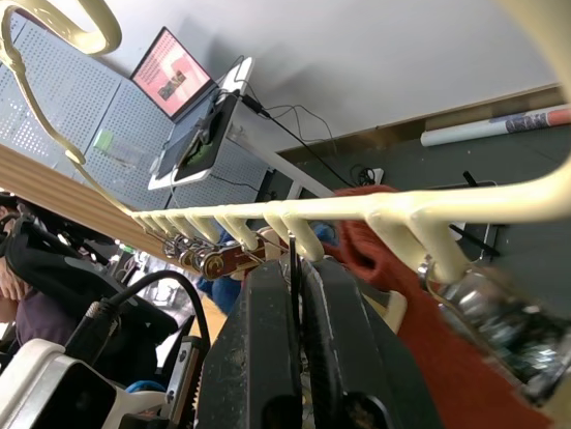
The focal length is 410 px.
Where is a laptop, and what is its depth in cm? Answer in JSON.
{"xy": [174, 74], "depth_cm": 139.9}
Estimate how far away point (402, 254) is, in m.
0.089
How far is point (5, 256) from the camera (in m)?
1.210
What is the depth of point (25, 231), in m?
1.287
